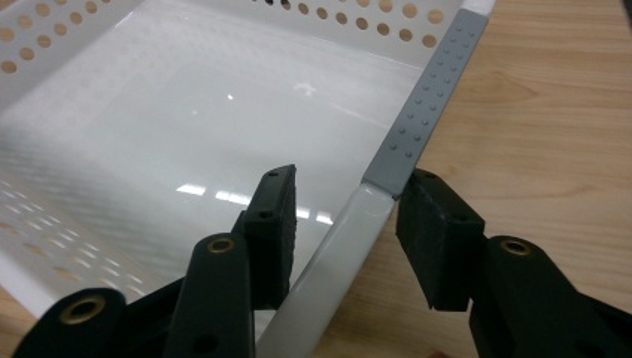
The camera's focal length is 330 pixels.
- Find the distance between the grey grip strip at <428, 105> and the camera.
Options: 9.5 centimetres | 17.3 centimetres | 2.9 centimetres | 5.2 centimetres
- 9.5 centimetres
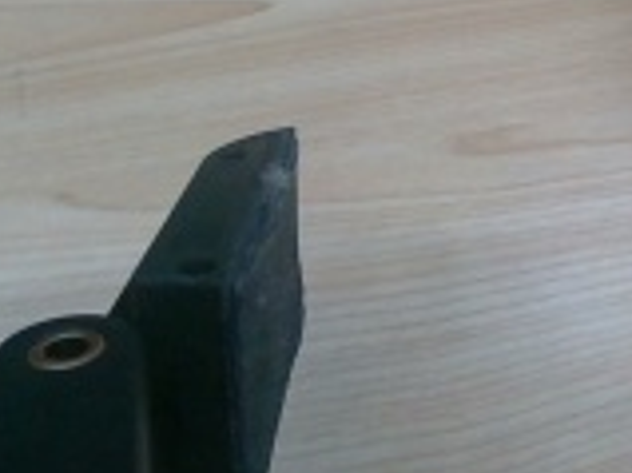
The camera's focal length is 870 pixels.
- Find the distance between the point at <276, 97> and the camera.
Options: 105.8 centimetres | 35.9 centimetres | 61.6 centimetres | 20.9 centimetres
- 20.9 centimetres
